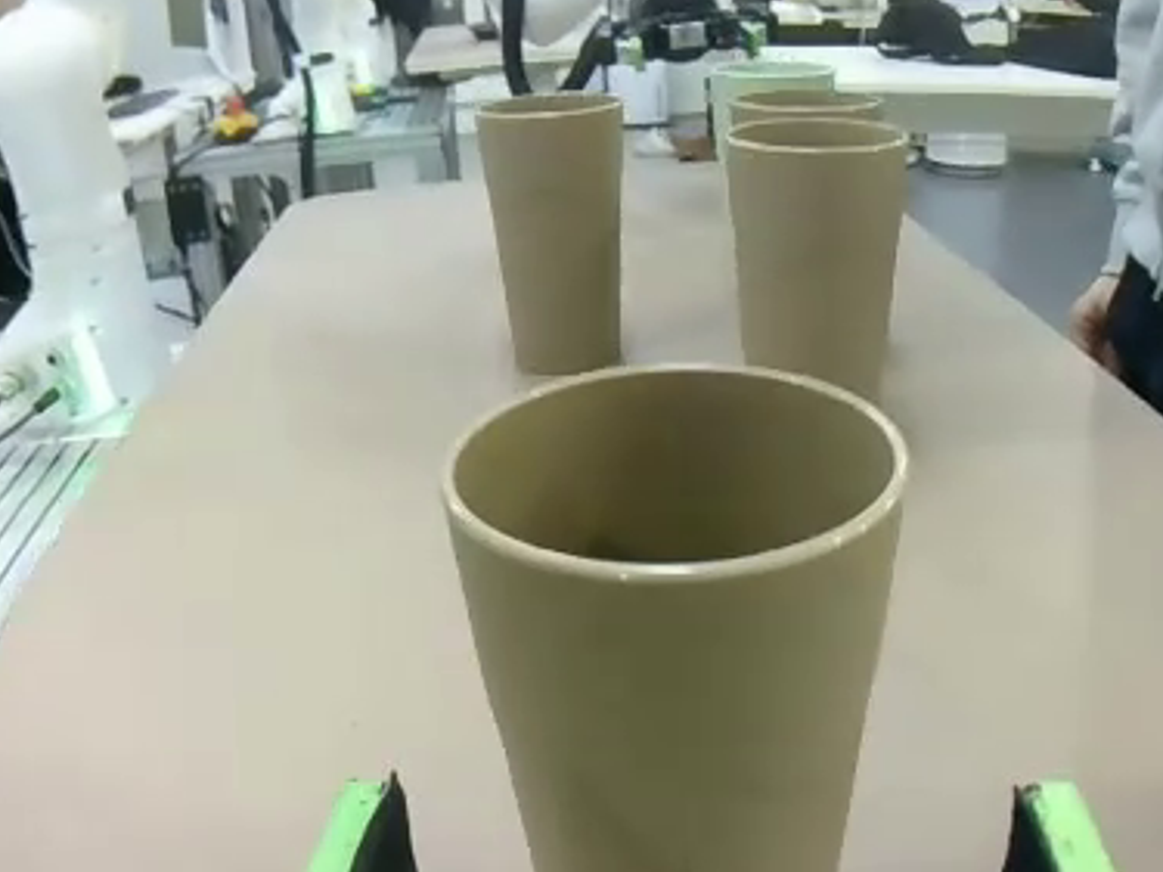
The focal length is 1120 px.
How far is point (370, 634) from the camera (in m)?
0.444
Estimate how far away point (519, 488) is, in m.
0.242
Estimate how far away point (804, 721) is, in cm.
20.1
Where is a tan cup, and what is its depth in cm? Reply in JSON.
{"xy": [550, 147], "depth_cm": 60.6}
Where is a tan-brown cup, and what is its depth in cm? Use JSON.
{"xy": [674, 535], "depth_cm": 26.7}
